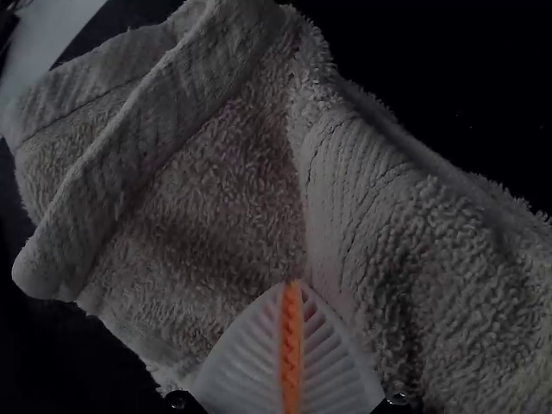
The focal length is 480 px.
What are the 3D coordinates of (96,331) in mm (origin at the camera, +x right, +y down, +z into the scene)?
(-75, 47, 174)

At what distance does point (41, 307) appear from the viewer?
20.6 cm

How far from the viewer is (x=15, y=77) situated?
1.252ft

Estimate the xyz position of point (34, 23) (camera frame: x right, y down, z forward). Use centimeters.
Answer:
(-27.5, -21.3, 41.5)

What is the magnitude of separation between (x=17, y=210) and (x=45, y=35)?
215 millimetres

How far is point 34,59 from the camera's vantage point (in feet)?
1.229

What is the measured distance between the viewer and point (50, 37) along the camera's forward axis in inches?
14.61

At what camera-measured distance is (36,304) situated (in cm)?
21.0

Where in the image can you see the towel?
(216, 191)

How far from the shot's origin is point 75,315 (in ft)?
0.611

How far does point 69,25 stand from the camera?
354mm

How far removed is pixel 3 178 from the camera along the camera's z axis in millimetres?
309
